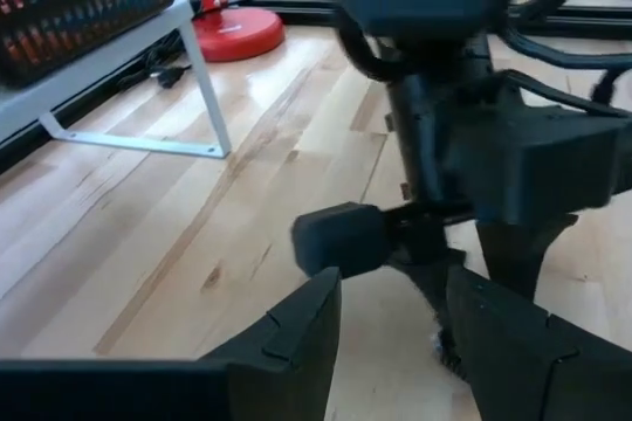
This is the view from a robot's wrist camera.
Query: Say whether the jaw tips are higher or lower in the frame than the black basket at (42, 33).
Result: Lower
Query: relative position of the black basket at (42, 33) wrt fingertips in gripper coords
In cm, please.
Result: Left by 16.8 centimetres, up by 7.6 centimetres and forward by 10.8 centimetres
